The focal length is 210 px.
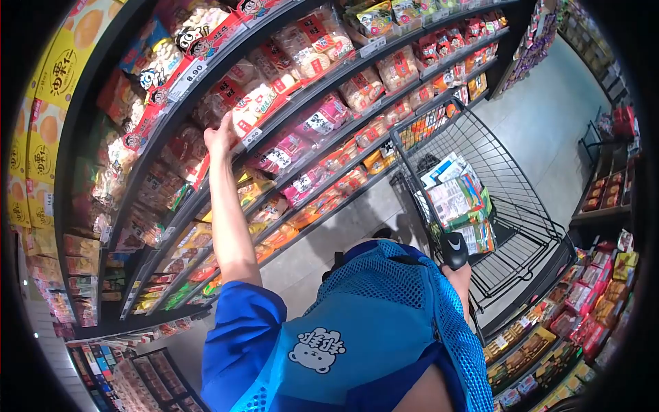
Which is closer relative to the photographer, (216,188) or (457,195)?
(216,188)

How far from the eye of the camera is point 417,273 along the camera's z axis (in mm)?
317

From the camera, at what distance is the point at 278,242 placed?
1.37m

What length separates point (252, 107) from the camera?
0.44 meters

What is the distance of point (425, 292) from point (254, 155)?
569 millimetres

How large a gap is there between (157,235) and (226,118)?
0.53 metres

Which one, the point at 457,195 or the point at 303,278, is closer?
the point at 457,195

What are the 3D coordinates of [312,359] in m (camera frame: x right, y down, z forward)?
(-0.014, 0.154, 0.163)

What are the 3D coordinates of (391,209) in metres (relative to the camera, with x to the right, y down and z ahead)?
(0.435, 0.049, 1.382)

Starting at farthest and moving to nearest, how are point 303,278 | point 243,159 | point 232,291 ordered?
point 303,278 → point 243,159 → point 232,291

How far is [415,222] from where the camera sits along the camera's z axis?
1.31 m

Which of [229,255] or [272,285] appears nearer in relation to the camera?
[229,255]

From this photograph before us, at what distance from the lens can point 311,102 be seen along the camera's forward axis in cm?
51.5

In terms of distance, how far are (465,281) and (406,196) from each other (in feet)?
3.37

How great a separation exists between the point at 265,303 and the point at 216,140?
13.42 inches

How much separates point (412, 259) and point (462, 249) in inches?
5.89

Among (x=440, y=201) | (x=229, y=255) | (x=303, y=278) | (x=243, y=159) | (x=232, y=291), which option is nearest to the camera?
(x=232, y=291)

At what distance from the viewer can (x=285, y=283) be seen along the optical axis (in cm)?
161.3

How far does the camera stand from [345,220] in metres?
1.44

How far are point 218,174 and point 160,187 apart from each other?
0.34m

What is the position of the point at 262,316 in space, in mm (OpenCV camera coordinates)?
(-83, 147, 233)

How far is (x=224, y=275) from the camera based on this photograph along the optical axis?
32.9cm

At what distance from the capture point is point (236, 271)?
33.2cm
